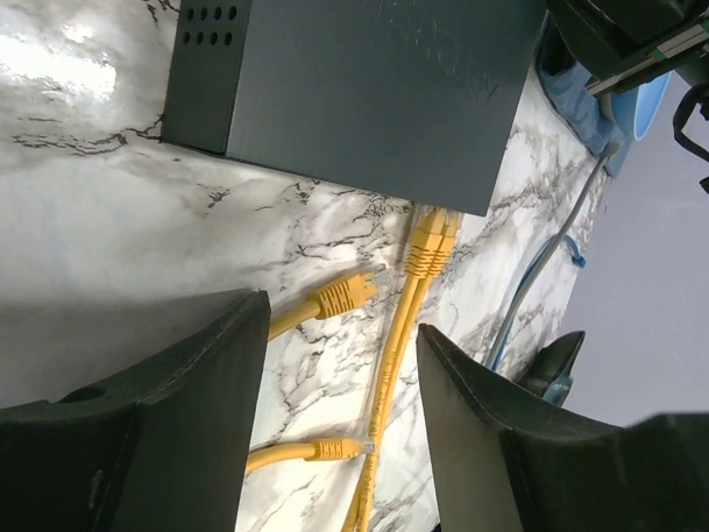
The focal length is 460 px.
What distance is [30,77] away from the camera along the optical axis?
0.284 ft

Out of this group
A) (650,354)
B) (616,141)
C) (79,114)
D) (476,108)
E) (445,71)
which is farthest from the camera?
(650,354)

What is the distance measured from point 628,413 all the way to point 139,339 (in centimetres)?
72.3

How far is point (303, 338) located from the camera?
0.581 ft

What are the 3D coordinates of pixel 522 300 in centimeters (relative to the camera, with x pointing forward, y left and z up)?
(39.5, -14.6, -3.1)

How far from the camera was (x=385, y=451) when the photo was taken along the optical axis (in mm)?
275

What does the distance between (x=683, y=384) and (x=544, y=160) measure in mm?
459

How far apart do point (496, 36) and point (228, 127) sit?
0.130m

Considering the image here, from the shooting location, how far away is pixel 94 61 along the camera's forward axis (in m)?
0.094

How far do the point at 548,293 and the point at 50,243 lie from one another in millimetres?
512

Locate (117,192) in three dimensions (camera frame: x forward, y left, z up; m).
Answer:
(0.105, 0.055, 0.017)

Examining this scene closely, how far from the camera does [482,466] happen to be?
2.99 inches

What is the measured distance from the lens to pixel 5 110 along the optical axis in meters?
0.085

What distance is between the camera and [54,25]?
87mm

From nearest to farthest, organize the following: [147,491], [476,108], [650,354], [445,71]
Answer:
[147,491]
[445,71]
[476,108]
[650,354]

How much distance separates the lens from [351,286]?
6.99 inches

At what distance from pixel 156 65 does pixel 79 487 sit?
0.295 ft

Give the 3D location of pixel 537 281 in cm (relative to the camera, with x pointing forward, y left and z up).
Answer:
(45.6, -18.4, -1.5)

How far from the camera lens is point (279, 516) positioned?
202mm

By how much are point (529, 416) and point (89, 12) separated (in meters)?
0.113

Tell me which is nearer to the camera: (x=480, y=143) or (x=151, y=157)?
(x=151, y=157)

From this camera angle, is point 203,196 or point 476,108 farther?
point 476,108

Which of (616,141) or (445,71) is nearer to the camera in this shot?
(445,71)
